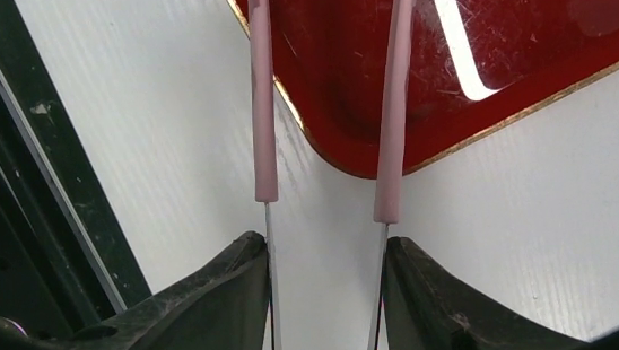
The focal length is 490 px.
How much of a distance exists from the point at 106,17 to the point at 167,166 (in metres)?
0.07

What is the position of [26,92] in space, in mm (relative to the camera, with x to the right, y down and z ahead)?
(-131, -39, 232)

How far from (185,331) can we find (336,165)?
118 millimetres

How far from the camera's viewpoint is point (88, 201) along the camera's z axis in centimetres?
23.7

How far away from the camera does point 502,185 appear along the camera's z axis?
195 millimetres

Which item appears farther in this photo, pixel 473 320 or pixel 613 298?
pixel 613 298

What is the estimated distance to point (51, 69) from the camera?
8.29 inches

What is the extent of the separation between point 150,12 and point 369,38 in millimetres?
88

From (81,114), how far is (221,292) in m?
0.15

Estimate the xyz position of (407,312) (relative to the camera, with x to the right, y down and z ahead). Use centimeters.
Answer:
(2.0, 2.9, 10.0)

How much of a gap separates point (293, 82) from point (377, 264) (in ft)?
0.28

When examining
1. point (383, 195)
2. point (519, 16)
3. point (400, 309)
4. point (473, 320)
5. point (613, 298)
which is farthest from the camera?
point (613, 298)

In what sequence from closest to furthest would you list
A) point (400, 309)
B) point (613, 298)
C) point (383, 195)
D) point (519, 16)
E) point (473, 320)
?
1. point (473, 320)
2. point (400, 309)
3. point (383, 195)
4. point (519, 16)
5. point (613, 298)

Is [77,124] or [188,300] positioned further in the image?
[77,124]

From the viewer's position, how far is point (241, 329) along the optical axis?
102 mm

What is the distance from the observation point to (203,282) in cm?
9.8

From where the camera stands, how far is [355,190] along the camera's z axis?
0.673ft

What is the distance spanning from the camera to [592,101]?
0.18m

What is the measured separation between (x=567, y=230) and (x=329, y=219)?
0.10m

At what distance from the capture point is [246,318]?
0.355ft

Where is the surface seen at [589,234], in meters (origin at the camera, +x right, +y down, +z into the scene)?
(0.116, 0.025, 0.195)

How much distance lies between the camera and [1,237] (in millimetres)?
227
